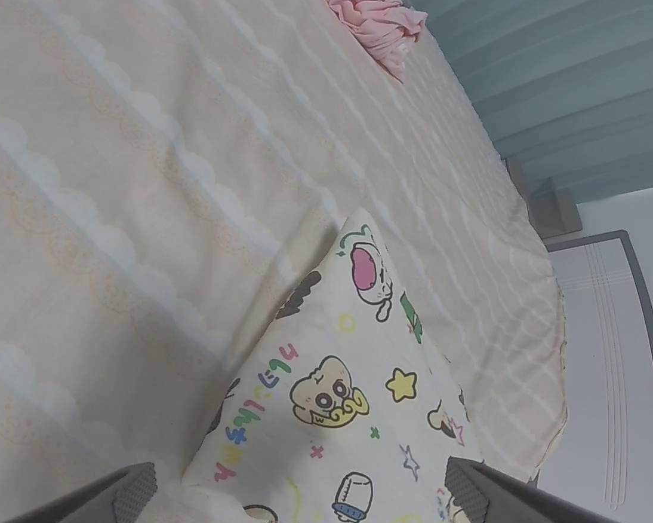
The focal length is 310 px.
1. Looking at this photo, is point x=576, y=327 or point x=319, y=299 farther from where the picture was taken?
Point x=576, y=327
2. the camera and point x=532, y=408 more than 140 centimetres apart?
Nope
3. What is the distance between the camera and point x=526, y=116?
About 126.5 centimetres
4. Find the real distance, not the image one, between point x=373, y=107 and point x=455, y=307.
About 29.9 centimetres
